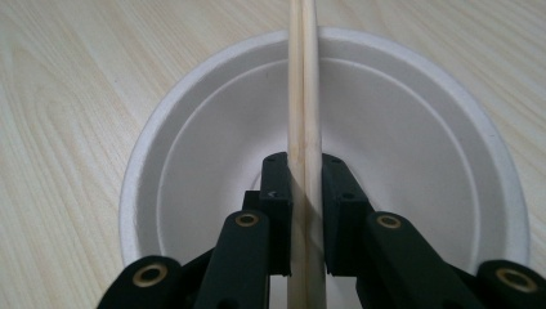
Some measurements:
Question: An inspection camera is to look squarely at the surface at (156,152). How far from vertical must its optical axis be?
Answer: approx. 53 deg

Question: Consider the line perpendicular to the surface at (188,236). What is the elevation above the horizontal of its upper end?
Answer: approx. 20 deg

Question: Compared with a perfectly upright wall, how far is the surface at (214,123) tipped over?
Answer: approx. 28 deg

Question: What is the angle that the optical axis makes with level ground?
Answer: approx. 72 deg

